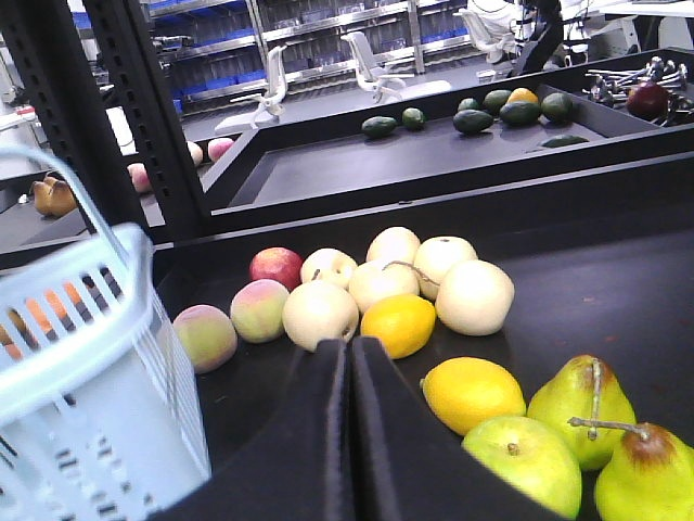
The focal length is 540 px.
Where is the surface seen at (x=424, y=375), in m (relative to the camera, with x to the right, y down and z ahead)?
(0.082, 0.132, 0.547)

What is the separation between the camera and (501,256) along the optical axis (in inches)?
29.19

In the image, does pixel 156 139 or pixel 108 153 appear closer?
pixel 156 139

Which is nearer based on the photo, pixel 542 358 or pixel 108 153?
pixel 542 358

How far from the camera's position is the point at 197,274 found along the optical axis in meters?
0.864

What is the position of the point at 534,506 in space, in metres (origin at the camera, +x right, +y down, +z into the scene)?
(0.022, 0.030, 0.061)

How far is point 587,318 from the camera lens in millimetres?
575

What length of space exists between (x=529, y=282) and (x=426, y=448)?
62.9cm

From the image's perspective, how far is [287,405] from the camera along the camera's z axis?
0.287 feet

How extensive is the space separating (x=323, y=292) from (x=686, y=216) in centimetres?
51.2

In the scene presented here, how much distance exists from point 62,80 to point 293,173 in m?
0.600

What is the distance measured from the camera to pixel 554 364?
0.519 m

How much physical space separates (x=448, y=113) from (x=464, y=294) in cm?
109.0

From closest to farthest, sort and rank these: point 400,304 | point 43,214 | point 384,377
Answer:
point 384,377 < point 400,304 < point 43,214

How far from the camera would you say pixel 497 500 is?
0.062m

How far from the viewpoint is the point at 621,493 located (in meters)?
0.328

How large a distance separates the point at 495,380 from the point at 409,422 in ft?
1.252

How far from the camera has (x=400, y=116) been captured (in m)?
1.552

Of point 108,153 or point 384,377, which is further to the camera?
point 108,153

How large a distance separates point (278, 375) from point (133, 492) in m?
0.286

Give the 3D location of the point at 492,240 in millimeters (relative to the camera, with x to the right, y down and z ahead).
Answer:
(219, -7, 790)

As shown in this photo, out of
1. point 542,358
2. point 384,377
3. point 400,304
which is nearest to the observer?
point 384,377

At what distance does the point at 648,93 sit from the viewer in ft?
3.655
